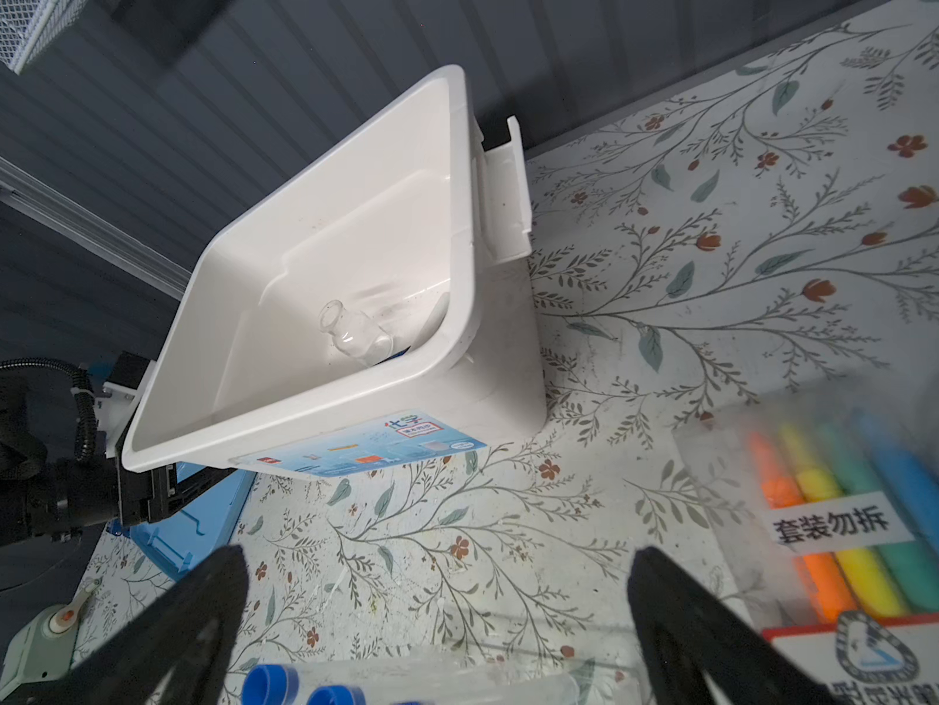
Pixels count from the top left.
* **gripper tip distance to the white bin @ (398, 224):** 325mm
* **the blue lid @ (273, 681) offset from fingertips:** left by 66mm / down by 101mm / forward by 25mm
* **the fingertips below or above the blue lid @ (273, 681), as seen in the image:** above
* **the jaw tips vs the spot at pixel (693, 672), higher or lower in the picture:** higher
